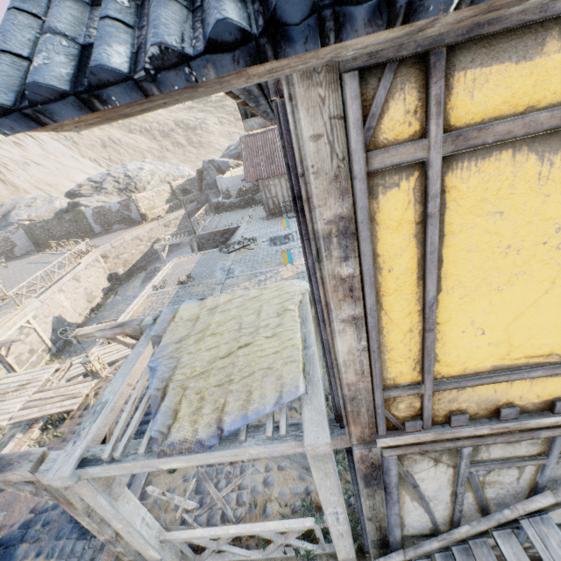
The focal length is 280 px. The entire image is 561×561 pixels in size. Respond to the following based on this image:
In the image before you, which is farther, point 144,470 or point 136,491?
point 136,491

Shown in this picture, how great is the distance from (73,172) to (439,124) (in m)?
94.6

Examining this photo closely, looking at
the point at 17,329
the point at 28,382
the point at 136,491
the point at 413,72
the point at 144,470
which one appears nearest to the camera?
the point at 413,72

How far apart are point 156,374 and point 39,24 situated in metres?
3.72

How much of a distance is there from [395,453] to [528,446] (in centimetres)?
121

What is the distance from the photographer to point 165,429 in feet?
10.1

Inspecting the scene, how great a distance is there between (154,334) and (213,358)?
157 cm

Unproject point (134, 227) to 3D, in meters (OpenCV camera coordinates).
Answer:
(-16.44, -5.97, 31.59)

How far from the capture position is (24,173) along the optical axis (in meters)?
55.5

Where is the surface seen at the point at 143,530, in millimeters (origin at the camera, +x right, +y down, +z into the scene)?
(-1866, 3405, 3816)

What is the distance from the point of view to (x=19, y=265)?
90.4 feet

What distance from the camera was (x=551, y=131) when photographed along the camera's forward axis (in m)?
1.41

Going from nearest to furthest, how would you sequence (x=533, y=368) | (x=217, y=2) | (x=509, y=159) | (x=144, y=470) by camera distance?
(x=217, y=2) → (x=509, y=159) → (x=533, y=368) → (x=144, y=470)

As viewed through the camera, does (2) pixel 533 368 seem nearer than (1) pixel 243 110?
Yes

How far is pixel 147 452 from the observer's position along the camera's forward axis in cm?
302

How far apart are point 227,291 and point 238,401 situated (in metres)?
9.66

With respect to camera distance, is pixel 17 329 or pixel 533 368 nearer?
pixel 533 368

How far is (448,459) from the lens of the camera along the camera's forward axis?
267 cm

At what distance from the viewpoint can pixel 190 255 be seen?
60.1 ft

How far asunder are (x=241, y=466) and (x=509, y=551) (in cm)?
433

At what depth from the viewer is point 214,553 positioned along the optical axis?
4461 mm

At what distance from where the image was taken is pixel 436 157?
1.44 meters

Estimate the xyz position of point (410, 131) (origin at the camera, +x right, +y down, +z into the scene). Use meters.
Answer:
(0.66, -0.75, 1.42)
